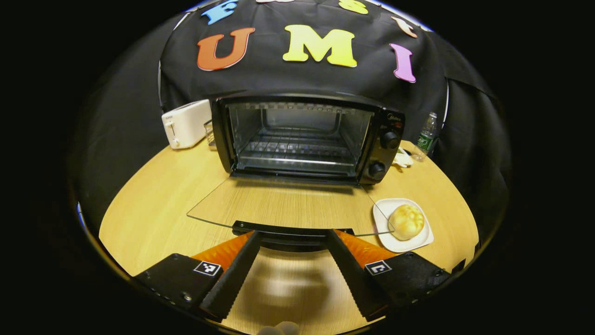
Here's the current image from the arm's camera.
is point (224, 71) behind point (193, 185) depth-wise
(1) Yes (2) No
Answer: (1) Yes
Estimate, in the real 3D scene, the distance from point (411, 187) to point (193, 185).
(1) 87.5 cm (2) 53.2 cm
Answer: (2) 53.2 cm
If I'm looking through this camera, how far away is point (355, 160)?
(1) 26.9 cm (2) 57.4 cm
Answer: (1) 26.9 cm
